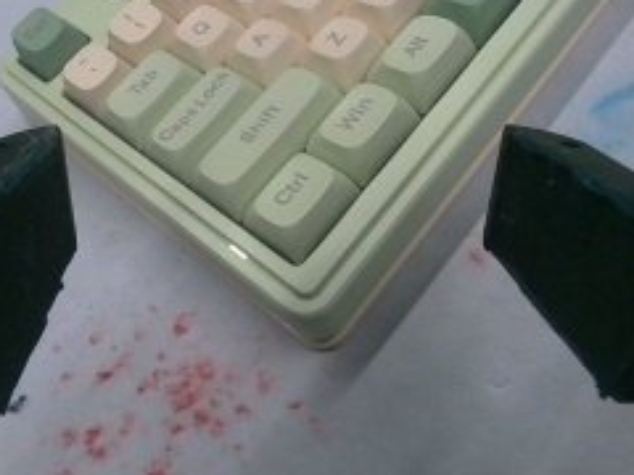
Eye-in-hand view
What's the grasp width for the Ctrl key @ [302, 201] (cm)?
Best guess: 2.2 cm.

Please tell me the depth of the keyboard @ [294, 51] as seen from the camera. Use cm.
15.2 cm.

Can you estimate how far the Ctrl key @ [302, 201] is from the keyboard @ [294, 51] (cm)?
Looks like 4.8 cm.

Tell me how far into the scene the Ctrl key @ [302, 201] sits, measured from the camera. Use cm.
Looks like 12.6 cm.

